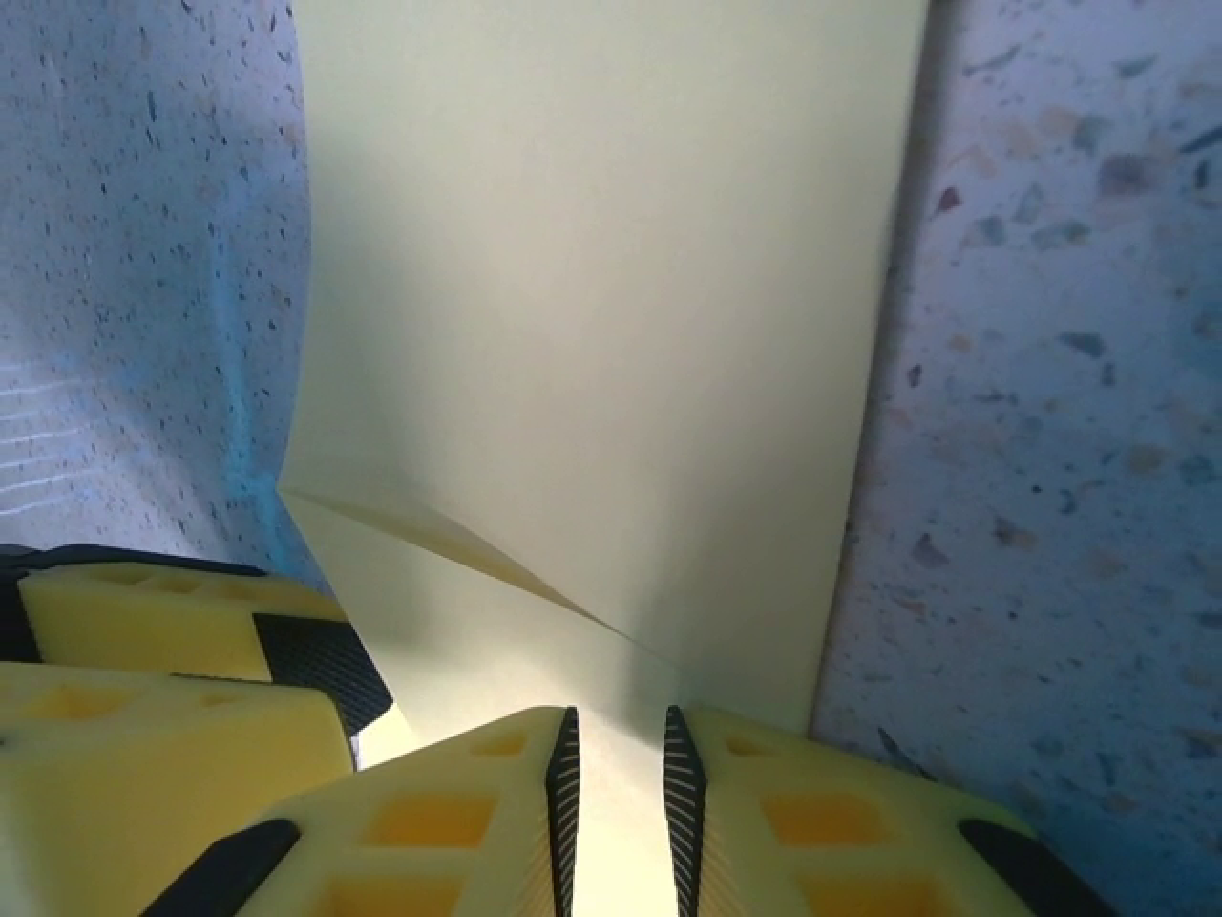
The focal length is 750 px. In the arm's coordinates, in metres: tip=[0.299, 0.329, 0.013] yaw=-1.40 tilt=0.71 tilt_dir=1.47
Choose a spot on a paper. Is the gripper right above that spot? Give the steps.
Paper: pixel (604, 218)
Spot straight below the gripper: (649, 724)
Gap right in the image: about -0.006 m
Gap up in the image: about 0.062 m
Image right, in the arm's axes = (cos(yaw), sin(yaw)) = (cos(-1.40), sin(-1.40)) = (0.170, -0.985)
Image up, in the arm's axes = (-sin(yaw), cos(yaw)) = (0.985, 0.170)
Move = gap right * image right + gap up * image up = -0.006 * (0.170, -0.985) + 0.062 * (0.985, 0.170) = (0.060, 0.016) m
New position = tip + move = (0.299, 0.329) + (0.060, 0.016) = (0.359, 0.345) m
Length of the move = sqrt(0.060^2 + 0.016^2) = 0.062 m
Lined up (within 0.02 m)? 0.062 >= 0.02, so no
